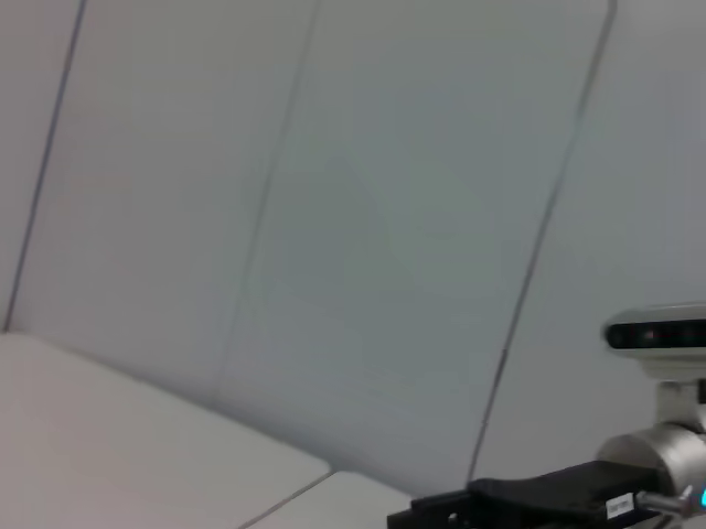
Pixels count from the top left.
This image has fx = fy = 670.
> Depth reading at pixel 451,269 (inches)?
33.2
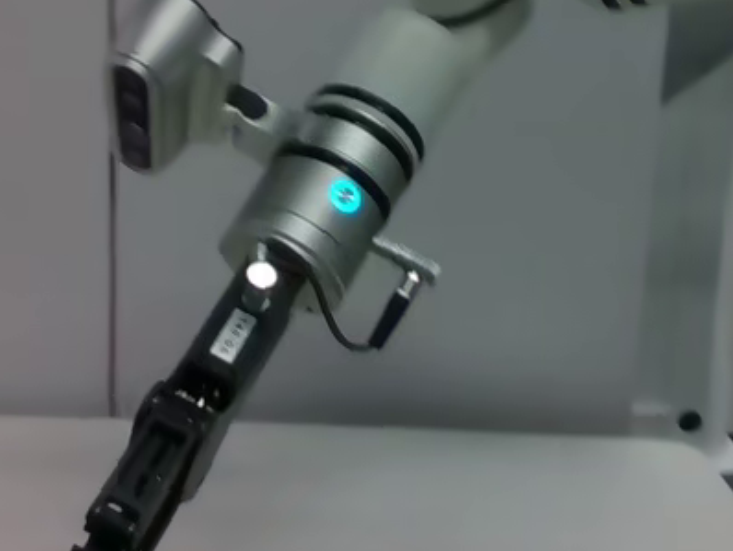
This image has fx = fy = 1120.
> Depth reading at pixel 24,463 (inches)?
28.3
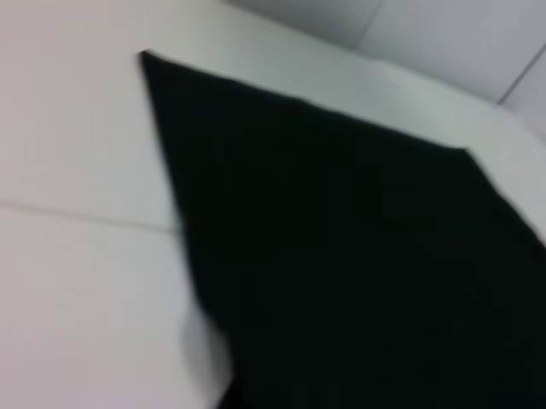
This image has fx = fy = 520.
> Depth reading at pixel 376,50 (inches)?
39.7
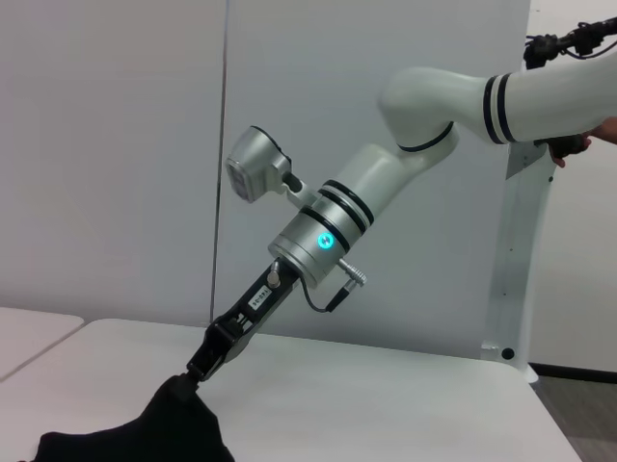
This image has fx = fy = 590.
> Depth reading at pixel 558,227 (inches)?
101.1
